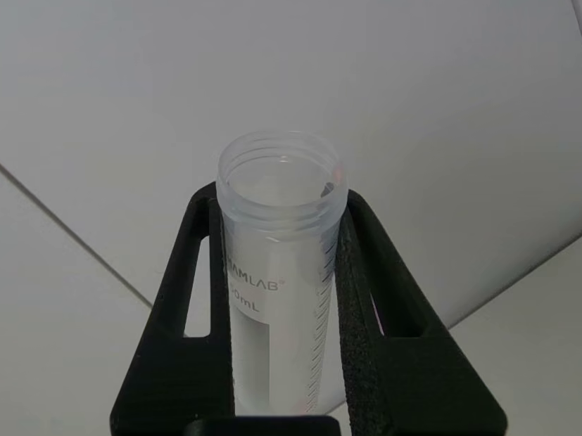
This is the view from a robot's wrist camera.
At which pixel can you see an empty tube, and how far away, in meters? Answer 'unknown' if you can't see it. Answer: <278, 272>, 0.116 m
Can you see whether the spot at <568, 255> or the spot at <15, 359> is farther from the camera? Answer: spot at <568, 255>
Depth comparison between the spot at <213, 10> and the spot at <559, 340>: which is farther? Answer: spot at <559, 340>
